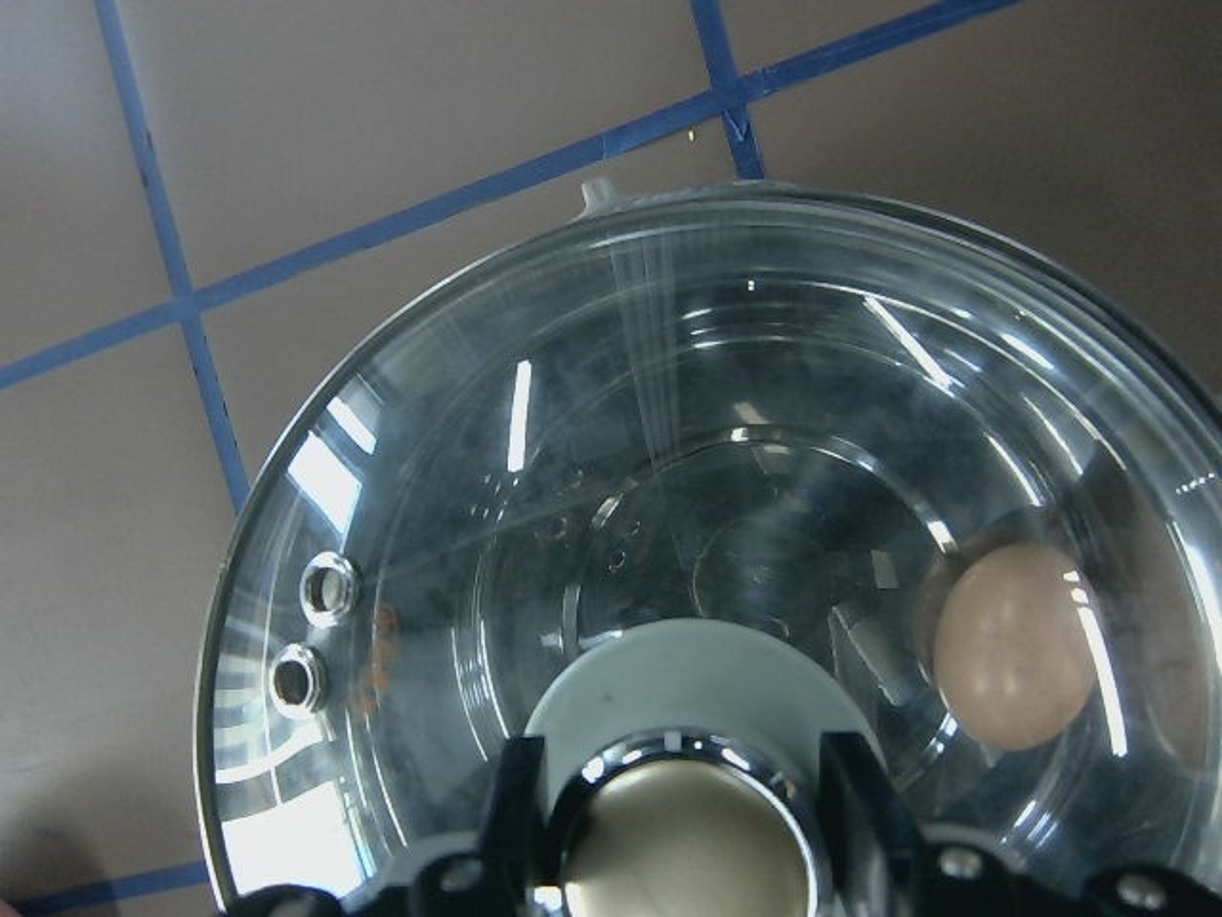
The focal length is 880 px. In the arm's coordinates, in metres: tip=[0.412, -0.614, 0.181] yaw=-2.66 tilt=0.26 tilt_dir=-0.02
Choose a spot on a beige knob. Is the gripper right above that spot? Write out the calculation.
Beige knob: at (680, 841)
Spot straight below the gripper: (682, 784)
Offset right in the image ≈ 0.004 m
Offset up in the image ≈ -0.002 m
Image right, in the arm's axes = (cos(yaw), sin(yaw)) = (cos(-2.66), sin(-2.66)) = (-0.886, -0.463)
Image up, in the arm's axes = (-sin(yaw), cos(yaw)) = (0.463, -0.886)
Move = offset right × image right + offset up × image up = 0.004 × (-0.886, -0.463) + (-0.002) × (0.463, -0.886) = (-0.004, 0.000) m
Goal = tip + move = (0.412, -0.614) + (-0.004, 0.000) = (0.408, -0.614) m
Distance to move = √((-0.004)² + 0.000²) = 0.004 m
Lined up (within 0.02 m)? 0.004 < 0.02, so yes
